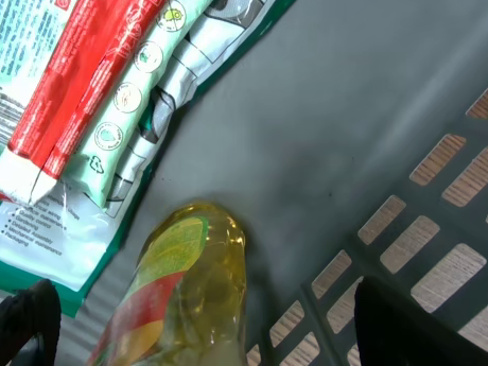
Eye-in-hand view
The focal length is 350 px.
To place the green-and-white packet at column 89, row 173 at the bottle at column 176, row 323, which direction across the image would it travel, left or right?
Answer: right
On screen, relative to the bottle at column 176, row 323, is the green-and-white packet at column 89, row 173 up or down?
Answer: up
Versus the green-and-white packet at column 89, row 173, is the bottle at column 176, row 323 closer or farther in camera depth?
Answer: closer
